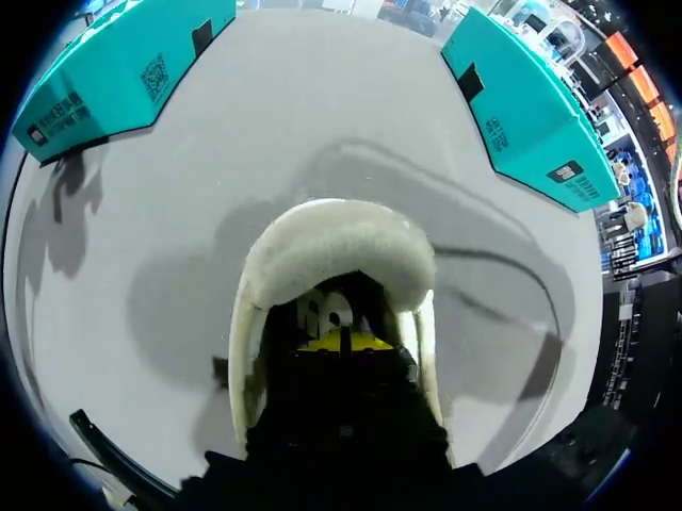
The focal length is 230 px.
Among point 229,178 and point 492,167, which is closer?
point 229,178

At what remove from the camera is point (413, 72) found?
0.24 metres

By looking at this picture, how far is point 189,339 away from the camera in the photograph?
0.12 m

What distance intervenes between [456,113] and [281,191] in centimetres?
25.2

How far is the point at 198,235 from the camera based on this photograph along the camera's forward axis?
0.467ft

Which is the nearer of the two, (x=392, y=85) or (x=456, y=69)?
(x=392, y=85)

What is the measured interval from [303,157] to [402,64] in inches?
9.18

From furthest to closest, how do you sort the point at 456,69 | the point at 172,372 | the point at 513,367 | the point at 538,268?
the point at 456,69 → the point at 538,268 → the point at 513,367 → the point at 172,372

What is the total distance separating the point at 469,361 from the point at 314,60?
373 mm

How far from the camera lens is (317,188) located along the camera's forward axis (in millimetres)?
171

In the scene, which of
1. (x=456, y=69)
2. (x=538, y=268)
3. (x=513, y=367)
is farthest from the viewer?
(x=456, y=69)

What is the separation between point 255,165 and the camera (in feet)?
0.54

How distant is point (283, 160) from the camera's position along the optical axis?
6.69 inches

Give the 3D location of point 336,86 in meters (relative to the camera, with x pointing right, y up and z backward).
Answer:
(-0.010, 0.172, -0.202)

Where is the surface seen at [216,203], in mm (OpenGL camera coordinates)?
(-98, 32, -150)

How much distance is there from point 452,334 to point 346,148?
0.19 m

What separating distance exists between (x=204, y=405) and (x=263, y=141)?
222 millimetres

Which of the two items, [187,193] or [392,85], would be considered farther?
[392,85]

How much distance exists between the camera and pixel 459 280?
184mm

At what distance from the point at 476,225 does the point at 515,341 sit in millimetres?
146

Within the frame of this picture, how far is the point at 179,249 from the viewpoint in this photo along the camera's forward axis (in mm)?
136

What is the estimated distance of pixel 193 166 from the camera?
0.15 m

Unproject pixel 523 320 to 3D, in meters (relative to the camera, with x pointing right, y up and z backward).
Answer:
(0.213, -0.091, -0.197)
